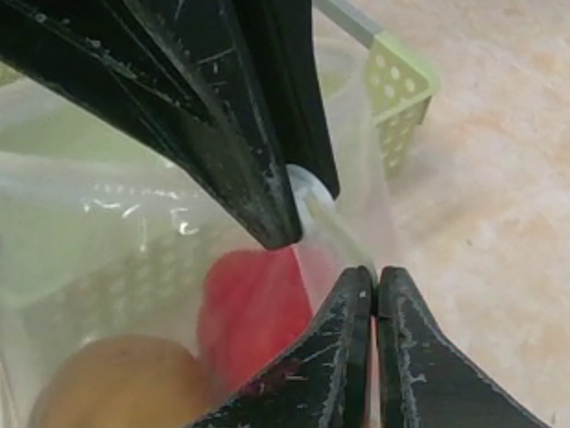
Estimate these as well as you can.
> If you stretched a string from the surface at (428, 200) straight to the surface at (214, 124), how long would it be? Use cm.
Around 40.8 centimetres.
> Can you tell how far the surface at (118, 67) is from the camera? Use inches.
Estimated at 6.1 inches.
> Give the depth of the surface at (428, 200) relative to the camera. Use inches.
Somewhere near 21.5 inches.
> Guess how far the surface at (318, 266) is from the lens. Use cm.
17.5 centimetres or so.
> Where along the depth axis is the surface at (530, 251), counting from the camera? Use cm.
Somewhere near 52.3 centimetres.
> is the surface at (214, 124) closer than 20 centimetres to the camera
Yes
